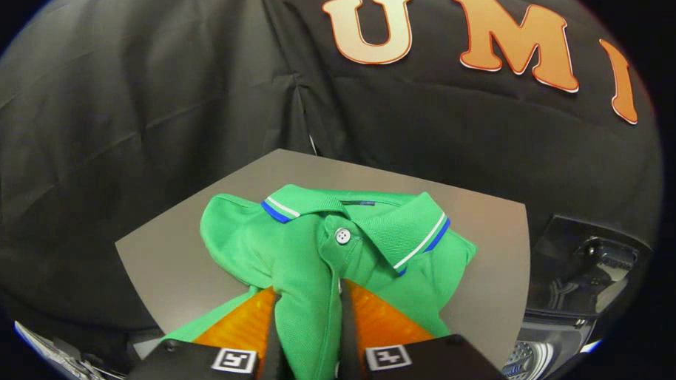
Input: nearer the camera? the surface at (x=271, y=126) or the surface at (x=382, y=103)
A. the surface at (x=271, y=126) B. the surface at (x=382, y=103)
Output: B
Input: Identify the one closer to the camera: the flat grey tabletop at (x=170, y=264) or the surface at (x=331, y=19).
A. the surface at (x=331, y=19) B. the flat grey tabletop at (x=170, y=264)
Output: B
Input: Am I right that the surface at (x=385, y=151) is closer to the camera than the surface at (x=393, y=245), or not?
A. Yes B. No
Output: B
Input: What's the z-distance of the surface at (x=433, y=79) from the camera?
A. 26.1 in B. 18.0 in C. 37.7 in
Output: A
